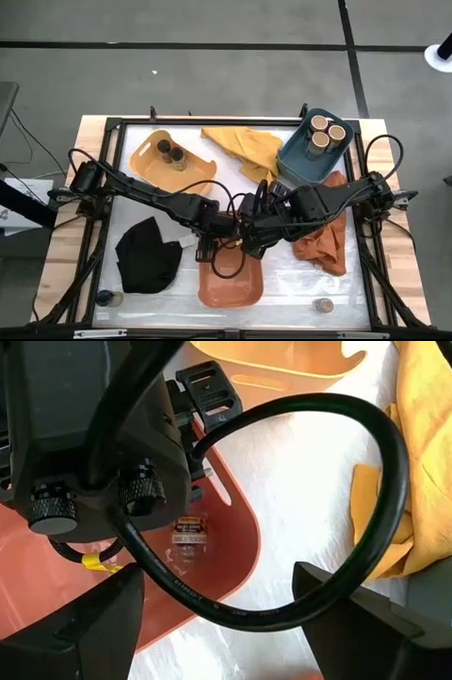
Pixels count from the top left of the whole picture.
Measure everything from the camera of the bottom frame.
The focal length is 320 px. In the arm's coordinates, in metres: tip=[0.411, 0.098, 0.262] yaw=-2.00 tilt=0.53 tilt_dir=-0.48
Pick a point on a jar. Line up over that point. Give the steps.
Jar: pixel (190, 534)
Where the gripper would land: (194, 574)
Offset right in the image ≈ -0.004 m
Offset up in the image ≈ 0.043 m
Image right, in the arm's axes = (cos(yaw), sin(yaw)) = (cos(-2.00), sin(-2.00)) = (-0.416, -0.909)
Image up, in the arm's axes = (-sin(yaw), cos(yaw)) = (0.909, -0.416)
Move = offset right × image right + offset up × image up = -0.004 × (-0.416, -0.909) + 0.043 × (0.909, -0.416) = (0.041, -0.014) m
Target = tip + move = (0.411, 0.098) + (0.041, -0.014) = (0.452, 0.084) m
Distance to move = √(0.041² + (-0.014)²) = 0.043 m
Lined up before the move (within 0.02 m)? 0.043 ≥ 0.02, so no
